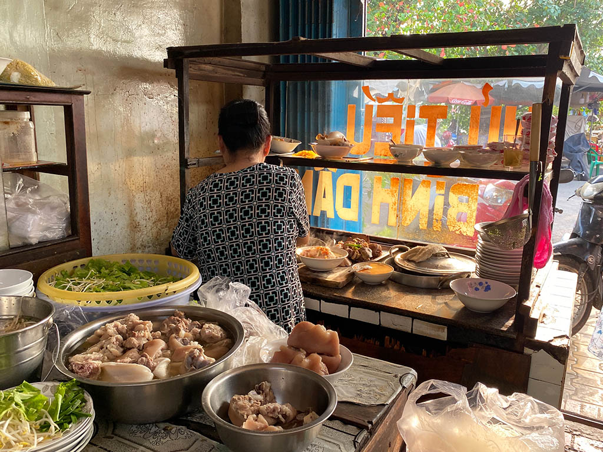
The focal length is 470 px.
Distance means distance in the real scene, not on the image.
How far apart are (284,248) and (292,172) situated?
14.3 inches

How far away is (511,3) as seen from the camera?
171 inches

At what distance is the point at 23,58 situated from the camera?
2523 mm

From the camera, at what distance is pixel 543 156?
2.12 m

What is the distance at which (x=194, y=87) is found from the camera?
377 cm

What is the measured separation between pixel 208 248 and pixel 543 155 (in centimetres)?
161

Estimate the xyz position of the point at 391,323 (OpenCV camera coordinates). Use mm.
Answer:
(502, 545, 2621)

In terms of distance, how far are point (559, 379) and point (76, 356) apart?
2.10 m

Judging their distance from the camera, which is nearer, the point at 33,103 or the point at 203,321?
the point at 203,321

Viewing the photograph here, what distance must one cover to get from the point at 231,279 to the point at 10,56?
1.65 m

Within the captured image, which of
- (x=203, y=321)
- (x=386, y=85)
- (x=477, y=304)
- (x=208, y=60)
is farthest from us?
(x=386, y=85)

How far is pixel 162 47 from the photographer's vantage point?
341 cm

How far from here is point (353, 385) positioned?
1.43 m

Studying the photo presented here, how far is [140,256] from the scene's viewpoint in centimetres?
217

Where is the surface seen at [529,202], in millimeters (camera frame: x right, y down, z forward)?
(1027, -108, 2115)

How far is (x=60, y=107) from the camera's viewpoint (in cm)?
270

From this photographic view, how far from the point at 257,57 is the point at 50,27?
1.78 metres

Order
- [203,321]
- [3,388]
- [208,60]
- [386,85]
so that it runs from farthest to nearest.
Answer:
1. [386,85]
2. [208,60]
3. [203,321]
4. [3,388]

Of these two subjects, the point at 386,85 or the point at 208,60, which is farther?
the point at 386,85

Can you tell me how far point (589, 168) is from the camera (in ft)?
20.0

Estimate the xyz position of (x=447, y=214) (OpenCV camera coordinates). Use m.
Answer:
(1.17, -0.09, 3.75)

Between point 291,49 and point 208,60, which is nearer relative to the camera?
point 291,49

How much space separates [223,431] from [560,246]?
13.2ft
